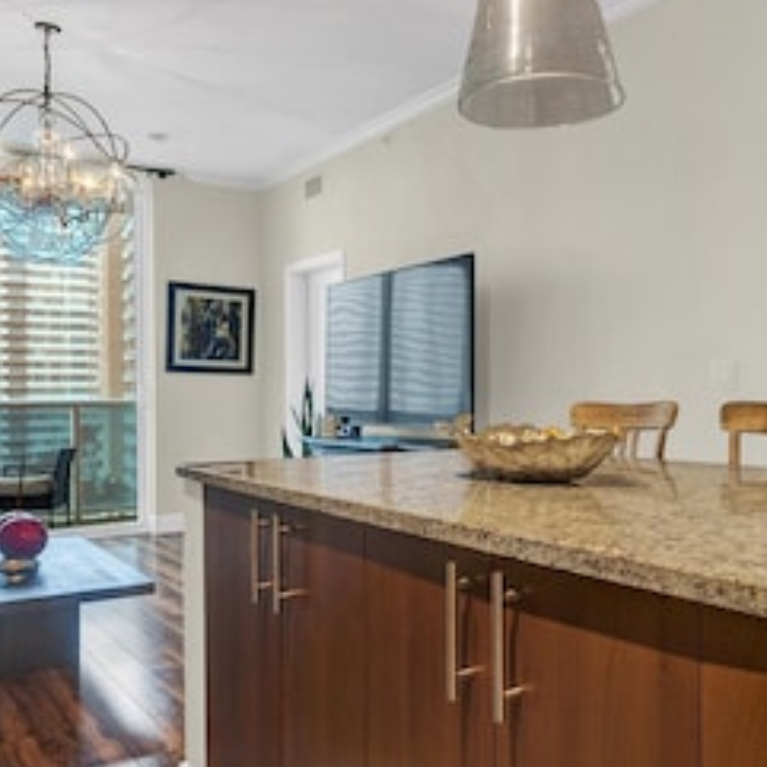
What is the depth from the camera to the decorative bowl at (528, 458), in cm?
165.8
